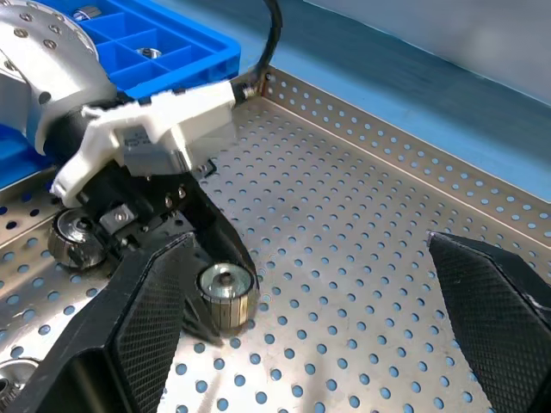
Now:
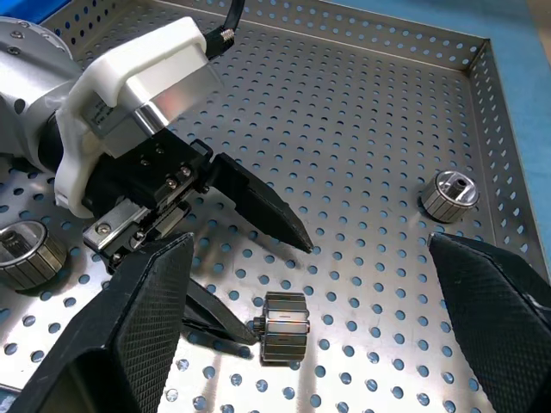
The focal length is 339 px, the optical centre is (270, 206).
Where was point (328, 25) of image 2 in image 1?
[449, 178]
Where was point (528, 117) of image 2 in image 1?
out of view
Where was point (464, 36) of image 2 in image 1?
out of view
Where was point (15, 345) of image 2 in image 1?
out of view
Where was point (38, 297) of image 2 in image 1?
out of view
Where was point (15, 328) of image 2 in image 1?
out of view
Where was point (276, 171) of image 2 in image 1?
[346, 365]
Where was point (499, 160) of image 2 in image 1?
out of view
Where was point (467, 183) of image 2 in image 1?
out of view
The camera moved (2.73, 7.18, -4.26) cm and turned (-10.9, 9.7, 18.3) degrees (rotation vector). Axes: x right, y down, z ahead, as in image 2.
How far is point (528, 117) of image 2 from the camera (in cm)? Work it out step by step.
Same point in image 1: out of view, so can't triangulate
Estimated depth ~ 34.2 cm
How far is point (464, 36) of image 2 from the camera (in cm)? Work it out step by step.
Same point in image 1: out of view, so can't triangulate
Estimated depth ~ 36.6 cm
